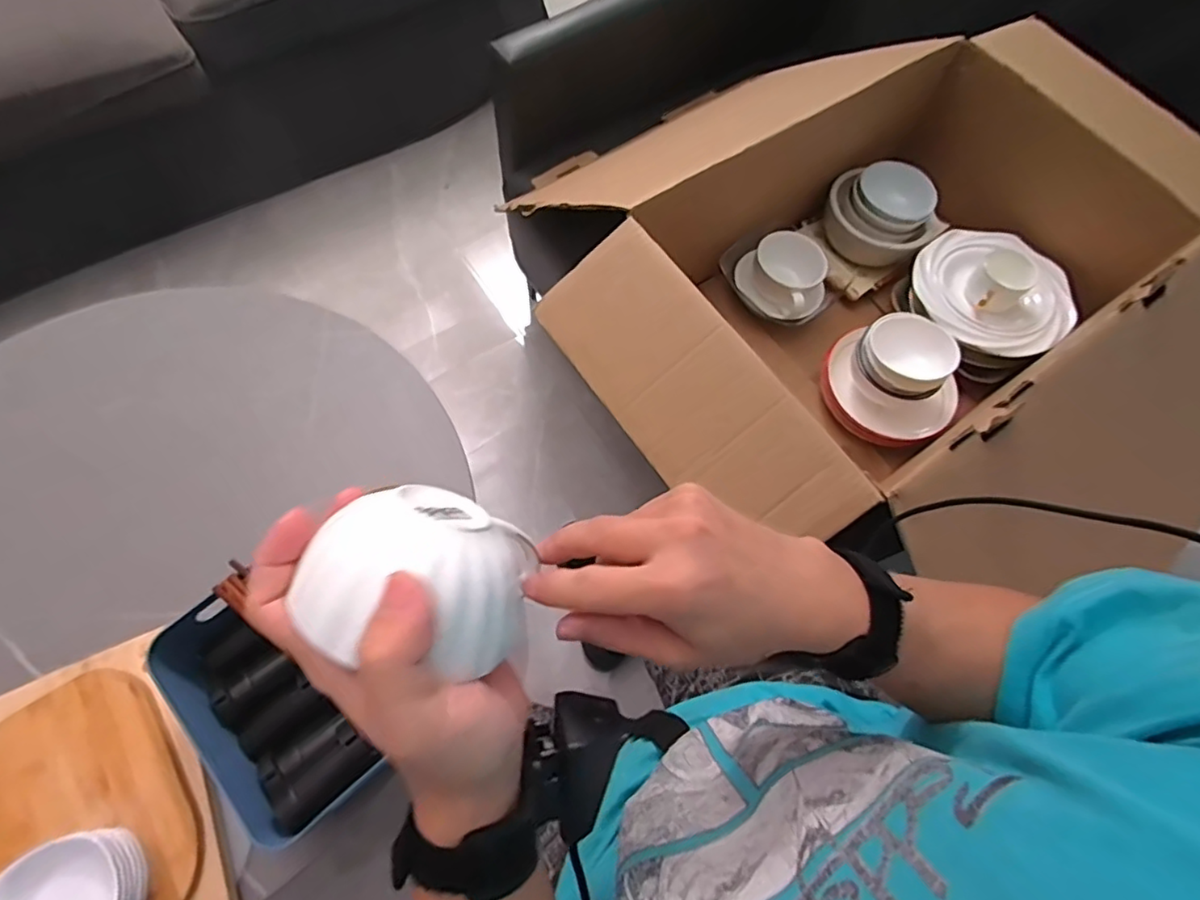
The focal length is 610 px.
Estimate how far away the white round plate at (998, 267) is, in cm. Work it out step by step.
Edge pixels: (910, 293), (1072, 293)
Physical size ≈ 23.2 cm
Apparent size = 1072 − 910 = 162 px
Distance = focal length × physical size ÷ apparent size = 610 × 23.2 ÷ 162 = 87.4 cm
